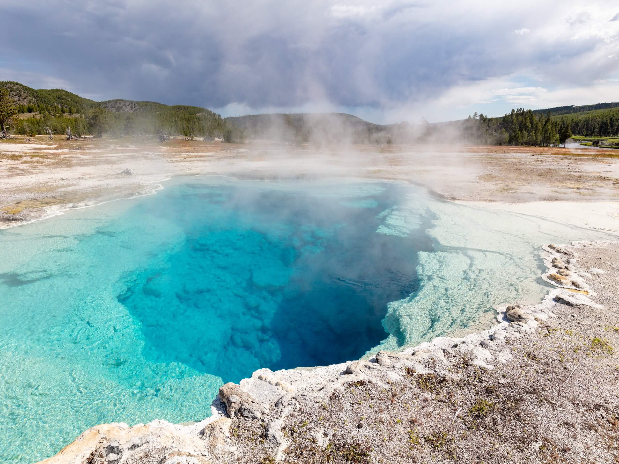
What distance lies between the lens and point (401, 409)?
272 centimetres

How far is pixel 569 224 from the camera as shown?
817 centimetres

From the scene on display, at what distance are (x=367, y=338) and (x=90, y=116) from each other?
59569mm

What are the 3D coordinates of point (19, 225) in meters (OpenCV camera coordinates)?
(-8.50, -0.18, 8.32)

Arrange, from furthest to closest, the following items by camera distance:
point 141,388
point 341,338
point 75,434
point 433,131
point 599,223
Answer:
point 433,131
point 599,223
point 341,338
point 141,388
point 75,434

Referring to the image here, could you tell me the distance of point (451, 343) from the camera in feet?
12.3

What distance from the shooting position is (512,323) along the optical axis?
4.02 metres

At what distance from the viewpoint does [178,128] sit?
61.2 metres

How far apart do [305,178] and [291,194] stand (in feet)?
11.3

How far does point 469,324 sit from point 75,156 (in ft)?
95.7

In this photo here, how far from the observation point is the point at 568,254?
6.14 meters

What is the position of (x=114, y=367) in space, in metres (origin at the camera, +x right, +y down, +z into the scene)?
(-2.82, 1.97, 4.10)

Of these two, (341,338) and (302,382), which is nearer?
(302,382)

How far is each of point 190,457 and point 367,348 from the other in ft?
9.96

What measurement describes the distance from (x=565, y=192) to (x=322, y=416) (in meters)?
14.6

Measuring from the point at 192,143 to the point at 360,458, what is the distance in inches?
1938

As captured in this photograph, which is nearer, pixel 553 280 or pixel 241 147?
pixel 553 280

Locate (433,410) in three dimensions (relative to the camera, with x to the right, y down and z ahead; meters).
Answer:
(1.18, 1.71, 2.71)

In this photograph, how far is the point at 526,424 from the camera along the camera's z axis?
2.54 m

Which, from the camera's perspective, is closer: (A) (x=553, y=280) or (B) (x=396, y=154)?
(A) (x=553, y=280)

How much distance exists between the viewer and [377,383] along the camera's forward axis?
3.04 metres

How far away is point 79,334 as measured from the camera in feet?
15.3

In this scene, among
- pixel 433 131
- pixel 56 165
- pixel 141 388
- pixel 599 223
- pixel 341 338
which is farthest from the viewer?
pixel 433 131
